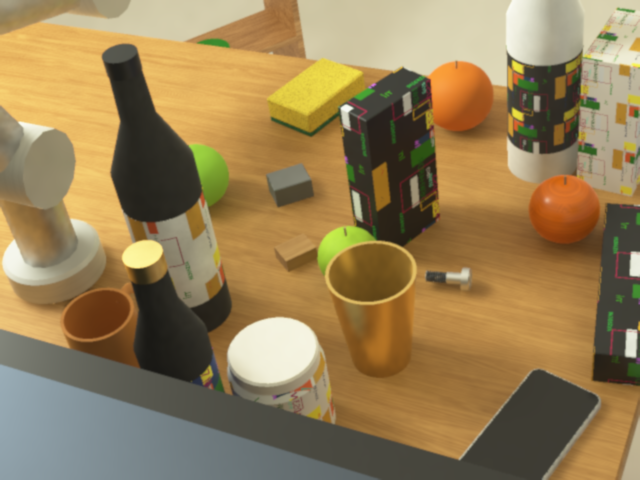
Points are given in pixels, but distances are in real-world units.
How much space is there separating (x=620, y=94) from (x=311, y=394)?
0.437 m

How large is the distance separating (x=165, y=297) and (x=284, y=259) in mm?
296

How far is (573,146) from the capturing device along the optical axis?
111.1cm

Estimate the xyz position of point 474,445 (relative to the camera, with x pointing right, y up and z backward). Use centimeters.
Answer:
(13.0, -17.3, -87.5)

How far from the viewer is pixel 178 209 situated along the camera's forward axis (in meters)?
0.923

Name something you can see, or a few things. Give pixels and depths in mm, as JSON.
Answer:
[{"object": "block", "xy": [296, 252], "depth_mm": 1074}, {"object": "jar", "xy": [281, 368], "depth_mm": 844}]

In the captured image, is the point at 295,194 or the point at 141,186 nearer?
the point at 141,186

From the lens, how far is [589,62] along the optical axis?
3.333ft

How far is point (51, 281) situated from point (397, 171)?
0.369 m

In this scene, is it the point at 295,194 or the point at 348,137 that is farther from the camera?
the point at 295,194

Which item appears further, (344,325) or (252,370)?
(344,325)

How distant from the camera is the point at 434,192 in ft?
3.533

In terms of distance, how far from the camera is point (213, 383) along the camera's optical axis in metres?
0.848

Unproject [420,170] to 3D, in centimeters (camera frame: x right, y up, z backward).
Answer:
(10.1, 7.0, -104.3)

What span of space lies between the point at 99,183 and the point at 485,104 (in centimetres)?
45.9

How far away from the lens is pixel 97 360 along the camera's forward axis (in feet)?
1.647

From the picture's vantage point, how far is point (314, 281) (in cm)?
106.0

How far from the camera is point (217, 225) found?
1.146 metres
